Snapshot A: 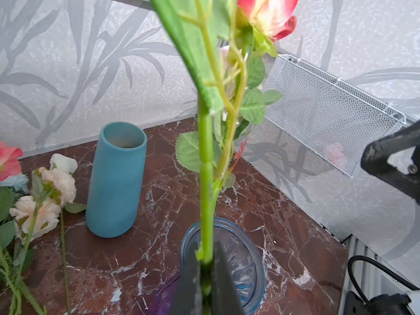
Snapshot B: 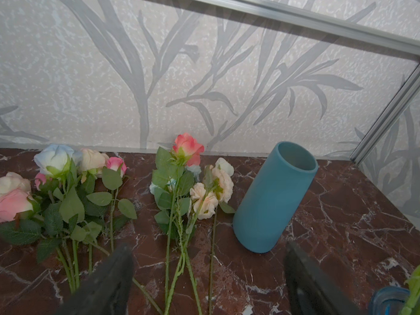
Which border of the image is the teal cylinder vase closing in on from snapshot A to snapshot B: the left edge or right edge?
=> right edge
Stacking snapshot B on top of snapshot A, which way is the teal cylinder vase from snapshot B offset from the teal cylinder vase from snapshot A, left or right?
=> right
